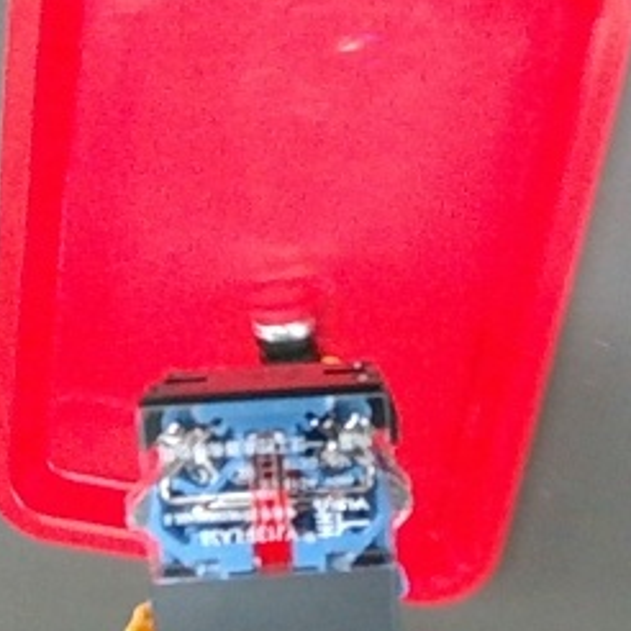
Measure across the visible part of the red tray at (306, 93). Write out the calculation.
Actual size ≈ 26.8 cm
Edge pixels: (1, 173), (571, 278)
Size in pixels = sqrt((571 - 1)^2 + (278 - 173)^2) = 580 px
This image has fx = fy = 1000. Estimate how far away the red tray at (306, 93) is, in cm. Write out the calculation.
Depth = focal length * actual size / size in pixels = 1000 * 26.8 / 580 = 46.2 cm
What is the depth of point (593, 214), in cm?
47.6
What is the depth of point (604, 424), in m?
0.51
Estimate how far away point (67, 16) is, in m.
0.44
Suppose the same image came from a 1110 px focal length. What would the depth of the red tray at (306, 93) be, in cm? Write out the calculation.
Depth = focal length * actual size / size in pixels = 1110 * 26.8 / 580 = 51.3 cm
